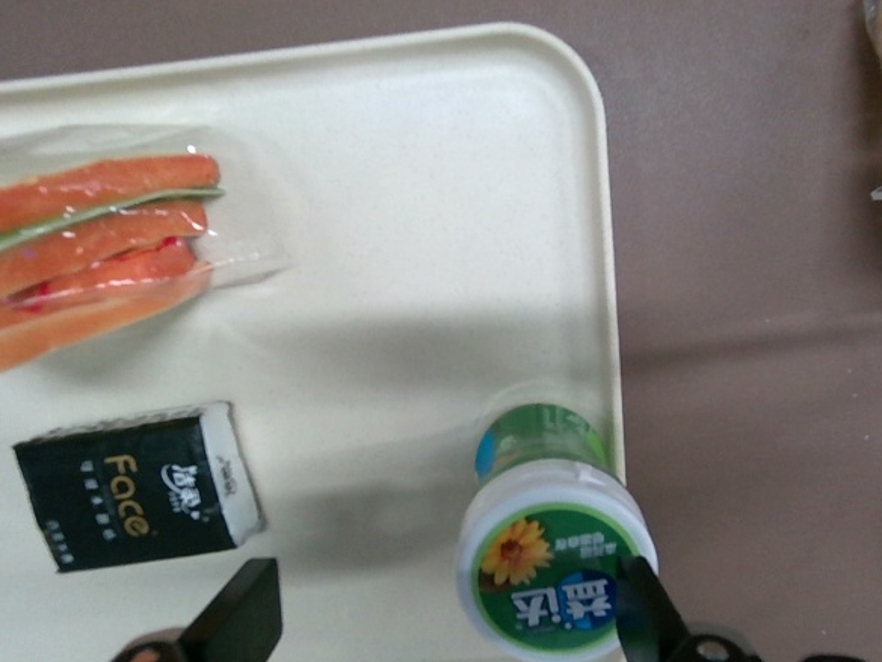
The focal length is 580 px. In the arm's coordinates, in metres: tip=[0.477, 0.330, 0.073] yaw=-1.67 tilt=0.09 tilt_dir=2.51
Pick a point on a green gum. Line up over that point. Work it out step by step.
Green gum: at (553, 566)
Spot straight below the gripper: (453, 563)
Gap right in the image: about 0.026 m
Gap up in the image: about 0.001 m
Image right, in the arm's axes = (cos(yaw), sin(yaw)) = (cos(-1.67), sin(-1.67)) = (-0.099, -0.995)
Image up, in the arm's axes = (-sin(yaw), cos(yaw)) = (0.995, -0.099)
Move = gap right * image right + gap up * image up = 0.026 * (-0.099, -0.995) + 0.001 * (0.995, -0.099) = (-0.002, -0.026) m
Goal = tip + move = (0.477, 0.330) + (-0.002, -0.026) = (0.475, 0.304) m
Distance to move = sqrt((-0.002)^2 + (-0.026)^2) = 0.026 m
Lined up before the move (within 0.02 m)? 0.026 >= 0.02, so no
